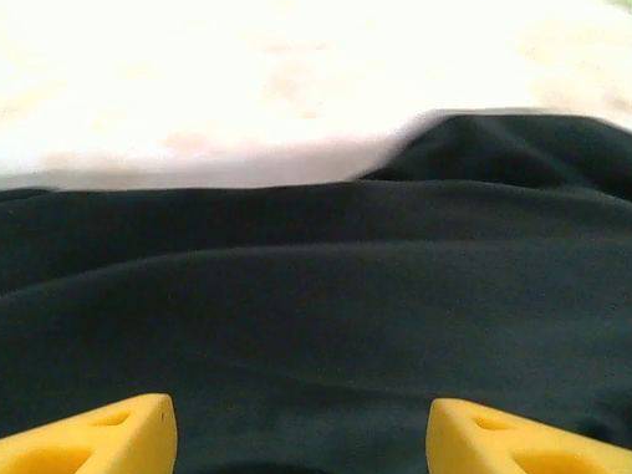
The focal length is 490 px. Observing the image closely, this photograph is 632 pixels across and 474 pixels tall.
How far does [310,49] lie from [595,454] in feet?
0.839

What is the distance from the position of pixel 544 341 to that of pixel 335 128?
0.488 feet

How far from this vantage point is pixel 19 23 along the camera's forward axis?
0.234 meters

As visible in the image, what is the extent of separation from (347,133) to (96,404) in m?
0.182

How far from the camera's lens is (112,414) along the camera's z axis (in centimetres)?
8.1

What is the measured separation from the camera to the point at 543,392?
19.2cm

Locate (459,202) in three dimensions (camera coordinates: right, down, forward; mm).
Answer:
(64, -15, 220)

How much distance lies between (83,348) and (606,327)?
0.204 m

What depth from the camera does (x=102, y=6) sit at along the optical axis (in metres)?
0.250

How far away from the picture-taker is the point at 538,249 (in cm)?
21.0

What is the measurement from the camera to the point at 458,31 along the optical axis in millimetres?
319

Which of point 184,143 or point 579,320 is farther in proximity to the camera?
point 184,143

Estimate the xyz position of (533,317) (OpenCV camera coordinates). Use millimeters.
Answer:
(88, 33, 200)

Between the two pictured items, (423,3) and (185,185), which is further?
(423,3)

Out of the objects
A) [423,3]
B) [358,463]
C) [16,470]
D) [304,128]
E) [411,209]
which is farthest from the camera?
[423,3]

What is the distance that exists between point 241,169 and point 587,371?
0.177 metres

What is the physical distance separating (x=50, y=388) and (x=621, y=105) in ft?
1.253

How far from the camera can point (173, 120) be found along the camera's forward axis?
0.244 metres

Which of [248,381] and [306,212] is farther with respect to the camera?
[306,212]

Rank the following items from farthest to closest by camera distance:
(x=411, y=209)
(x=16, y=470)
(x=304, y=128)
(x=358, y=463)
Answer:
1. (x=304, y=128)
2. (x=411, y=209)
3. (x=358, y=463)
4. (x=16, y=470)

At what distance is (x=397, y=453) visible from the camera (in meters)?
0.183

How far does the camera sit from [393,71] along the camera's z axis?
0.965ft

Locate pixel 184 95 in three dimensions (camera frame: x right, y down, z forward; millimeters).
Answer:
(-68, -73, 250)
